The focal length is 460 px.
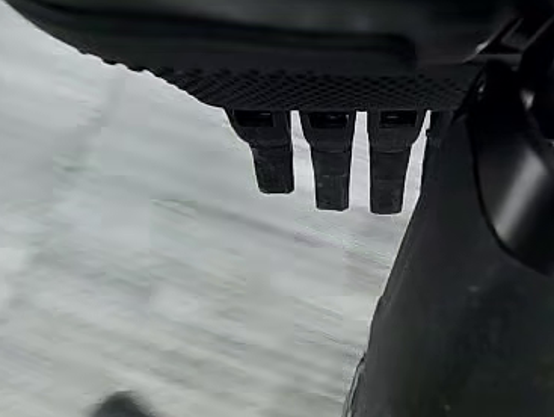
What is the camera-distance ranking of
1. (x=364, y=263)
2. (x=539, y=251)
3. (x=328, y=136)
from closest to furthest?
(x=539, y=251) < (x=328, y=136) < (x=364, y=263)

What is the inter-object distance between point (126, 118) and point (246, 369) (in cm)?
35.0

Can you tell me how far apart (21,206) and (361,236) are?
1.406ft

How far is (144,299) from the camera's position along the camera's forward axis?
59.5 cm

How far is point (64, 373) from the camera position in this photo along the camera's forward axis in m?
0.622

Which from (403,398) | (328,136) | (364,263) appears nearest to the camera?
(403,398)

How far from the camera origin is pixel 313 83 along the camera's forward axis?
8.2 cm

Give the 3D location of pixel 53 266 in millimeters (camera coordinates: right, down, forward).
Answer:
(-268, 70, 631)

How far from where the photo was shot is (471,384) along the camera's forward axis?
0.058m

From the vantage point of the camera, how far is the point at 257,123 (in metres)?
0.129

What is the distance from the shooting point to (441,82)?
7.6 cm

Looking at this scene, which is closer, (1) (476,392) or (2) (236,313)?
(1) (476,392)

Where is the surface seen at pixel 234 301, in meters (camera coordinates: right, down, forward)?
(-0.046, 0.108, 0.556)

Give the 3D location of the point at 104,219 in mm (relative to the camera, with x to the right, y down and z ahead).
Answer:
(-205, 13, 612)

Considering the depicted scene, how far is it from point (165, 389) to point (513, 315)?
0.582m

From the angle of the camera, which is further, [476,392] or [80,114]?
[80,114]

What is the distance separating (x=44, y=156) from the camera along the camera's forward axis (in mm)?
649

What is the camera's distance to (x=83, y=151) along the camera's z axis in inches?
25.13

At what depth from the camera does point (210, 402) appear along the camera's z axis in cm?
54.9

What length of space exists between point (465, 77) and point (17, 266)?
0.679m

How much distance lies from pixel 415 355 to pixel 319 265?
47.7 centimetres

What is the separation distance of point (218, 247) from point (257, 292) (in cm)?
7.3

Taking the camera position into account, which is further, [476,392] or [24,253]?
[24,253]
